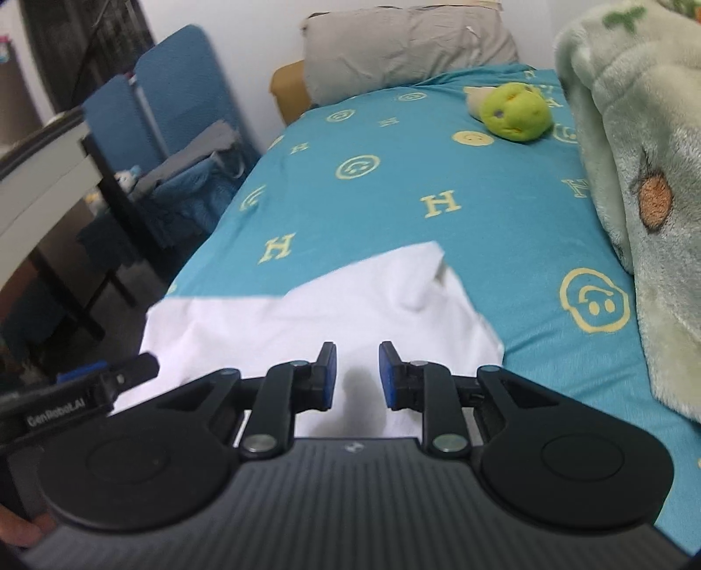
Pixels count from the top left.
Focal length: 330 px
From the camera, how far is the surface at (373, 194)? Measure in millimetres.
431 mm
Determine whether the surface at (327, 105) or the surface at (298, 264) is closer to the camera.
The surface at (298, 264)
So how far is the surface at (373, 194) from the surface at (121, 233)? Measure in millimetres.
1040 mm
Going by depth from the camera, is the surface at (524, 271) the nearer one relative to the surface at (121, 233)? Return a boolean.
True
